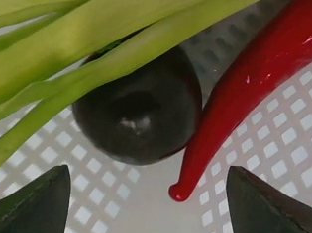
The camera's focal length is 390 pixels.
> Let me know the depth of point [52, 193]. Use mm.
122 millimeters
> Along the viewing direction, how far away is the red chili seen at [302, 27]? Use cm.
19.0 centimeters
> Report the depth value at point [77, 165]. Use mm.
196 millimeters
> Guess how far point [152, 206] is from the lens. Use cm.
20.7 centimeters
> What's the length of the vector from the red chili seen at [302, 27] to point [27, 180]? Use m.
0.150 meters
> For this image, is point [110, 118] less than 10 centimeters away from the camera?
No
